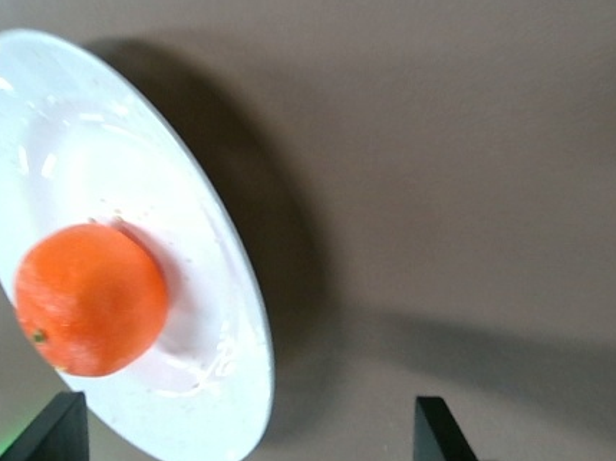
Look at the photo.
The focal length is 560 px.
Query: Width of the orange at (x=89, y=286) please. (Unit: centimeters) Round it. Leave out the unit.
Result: 7
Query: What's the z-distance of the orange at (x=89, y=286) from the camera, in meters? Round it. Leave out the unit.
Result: 0.25
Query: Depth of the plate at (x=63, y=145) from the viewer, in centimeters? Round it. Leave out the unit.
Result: 29
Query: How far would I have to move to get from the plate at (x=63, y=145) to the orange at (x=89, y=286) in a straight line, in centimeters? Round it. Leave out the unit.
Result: 8
